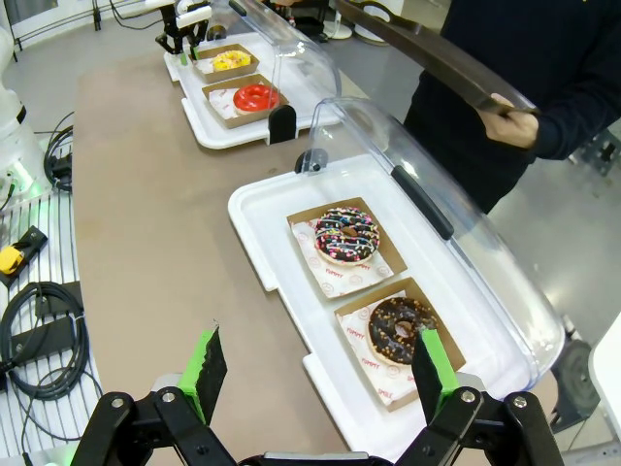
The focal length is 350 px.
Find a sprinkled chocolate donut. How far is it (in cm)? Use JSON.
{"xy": [345, 232], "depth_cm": 49.6}
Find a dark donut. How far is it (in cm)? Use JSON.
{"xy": [398, 316], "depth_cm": 44.0}
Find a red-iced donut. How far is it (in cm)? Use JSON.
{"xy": [250, 97], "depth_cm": 66.4}
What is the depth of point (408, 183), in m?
0.339
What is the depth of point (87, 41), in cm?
250.3
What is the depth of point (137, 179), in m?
0.558
